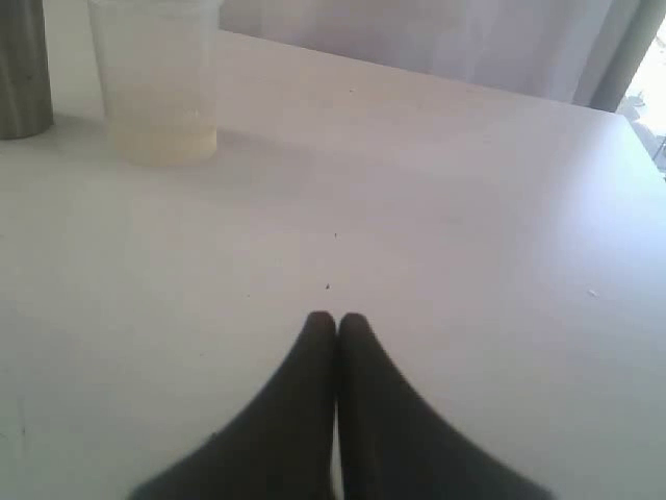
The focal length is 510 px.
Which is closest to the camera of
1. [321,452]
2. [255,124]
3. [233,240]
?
[321,452]

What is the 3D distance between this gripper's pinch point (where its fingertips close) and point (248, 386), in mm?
177

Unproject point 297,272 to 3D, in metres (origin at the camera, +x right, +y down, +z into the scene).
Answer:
(-0.024, 0.032, 0.359)

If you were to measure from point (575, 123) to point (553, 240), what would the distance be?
0.273 meters

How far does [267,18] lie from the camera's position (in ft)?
2.382

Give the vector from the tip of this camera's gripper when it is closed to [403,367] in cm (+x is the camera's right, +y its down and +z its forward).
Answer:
(4.1, 5.0, 18.5)

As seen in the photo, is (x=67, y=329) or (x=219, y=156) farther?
(x=219, y=156)

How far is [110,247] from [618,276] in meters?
0.381

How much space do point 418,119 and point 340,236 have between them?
0.818 feet

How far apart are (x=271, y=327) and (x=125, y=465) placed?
10.7 centimetres

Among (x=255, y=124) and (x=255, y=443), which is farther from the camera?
(x=255, y=124)

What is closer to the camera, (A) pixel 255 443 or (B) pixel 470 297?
(A) pixel 255 443

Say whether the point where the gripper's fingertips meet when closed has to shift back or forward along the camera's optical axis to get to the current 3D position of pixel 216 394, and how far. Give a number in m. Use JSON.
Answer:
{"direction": "forward", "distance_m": 0.156}

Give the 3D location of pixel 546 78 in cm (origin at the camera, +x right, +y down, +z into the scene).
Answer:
(29.8, -20.4, 71.7)

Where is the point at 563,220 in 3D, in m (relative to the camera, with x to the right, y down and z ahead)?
(0.205, -0.005, 0.458)

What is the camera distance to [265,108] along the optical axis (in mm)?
556

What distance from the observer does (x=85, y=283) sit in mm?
327

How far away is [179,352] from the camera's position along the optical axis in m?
0.295

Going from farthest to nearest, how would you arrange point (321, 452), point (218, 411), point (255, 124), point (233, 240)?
point (255, 124) → point (233, 240) → point (218, 411) → point (321, 452)

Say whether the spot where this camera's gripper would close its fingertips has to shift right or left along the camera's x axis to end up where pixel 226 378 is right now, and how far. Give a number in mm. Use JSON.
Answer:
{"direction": "left", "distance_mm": 60}

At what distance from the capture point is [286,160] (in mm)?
477

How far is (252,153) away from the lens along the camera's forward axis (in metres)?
0.478

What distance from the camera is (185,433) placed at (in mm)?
257

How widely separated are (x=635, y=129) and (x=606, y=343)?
0.413 meters

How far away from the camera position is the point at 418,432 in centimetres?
7.1

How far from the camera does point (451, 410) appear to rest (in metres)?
0.287

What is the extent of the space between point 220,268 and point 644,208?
0.403 m
